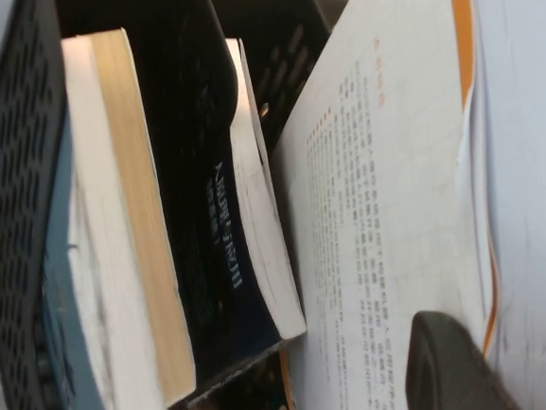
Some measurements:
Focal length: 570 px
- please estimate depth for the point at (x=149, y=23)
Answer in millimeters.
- Around 347 millimeters
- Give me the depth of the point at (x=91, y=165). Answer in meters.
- Around 0.23 meters
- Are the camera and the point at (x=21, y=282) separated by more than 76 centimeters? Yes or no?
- No
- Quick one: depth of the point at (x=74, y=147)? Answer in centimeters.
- Around 23 centimeters
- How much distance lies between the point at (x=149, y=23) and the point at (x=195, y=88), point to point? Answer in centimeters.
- Around 6 centimeters
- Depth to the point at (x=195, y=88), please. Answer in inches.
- Around 13 inches
